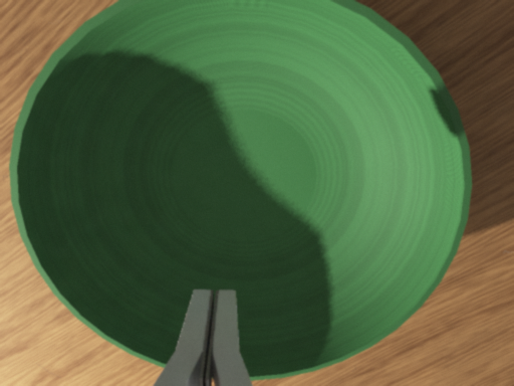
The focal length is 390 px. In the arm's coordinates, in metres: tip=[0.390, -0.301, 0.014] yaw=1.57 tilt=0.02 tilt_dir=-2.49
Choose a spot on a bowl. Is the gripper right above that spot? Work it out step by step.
Bowl: at (241, 176)
Spot straight below the gripper: (229, 196)
Gap right in the picture ~ 0.006 m
Gap up in the picture ~ 0.012 m
Picture right, in the arm's axes = (cos(yaw), sin(yaw)) = (cos(1.57), sin(1.57)) = (0.001, 1.000)
Picture up, in the arm's axes = (-sin(yaw), cos(yaw)) = (-1.000, 0.001)
Move = gap right * picture right + gap up * picture up = 0.006 * (0.001, 1.000) + 0.012 * (-1.000, 0.001) = (-0.012, 0.006) m
New position = tip + move = (0.390, -0.301) + (-0.012, 0.006) = (0.378, -0.295) m
Distance to move = sqrt((-0.012)**2 + 0.006**2) = 0.013 m
Lined up (within 0.02 m)? 0.013 < 0.02, so yes
